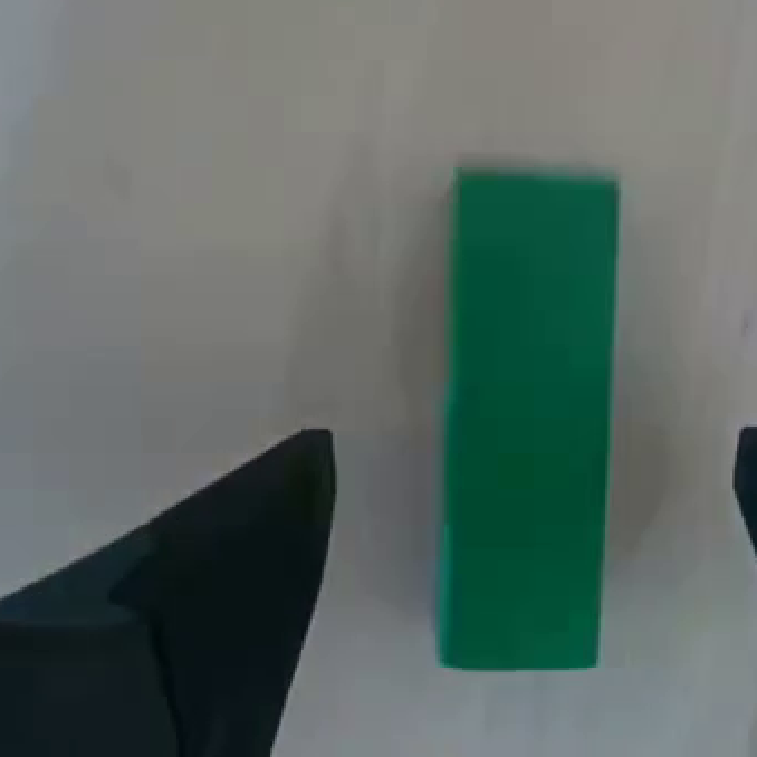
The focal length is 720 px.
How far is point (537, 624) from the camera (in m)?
0.113
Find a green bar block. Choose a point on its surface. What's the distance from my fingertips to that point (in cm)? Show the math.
Where the fingertips would meet: pixel (527, 473), depth ≈ 10.9 cm
Green bar block: pixel (528, 420), depth ≈ 11.2 cm
Forward = object depth − fingertip depth = 11.2 − 10.9 = 0.3 cm
Right of the fingertips ≈ 0.0 cm
Down from the fingertips ≈ -0.8 cm
Straight-line distance = √(forward² + right² + down²) = √(0.3² + 0.0² + (-0.8)²) = 0.9 cm
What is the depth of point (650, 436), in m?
0.126
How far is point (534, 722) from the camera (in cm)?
12.4
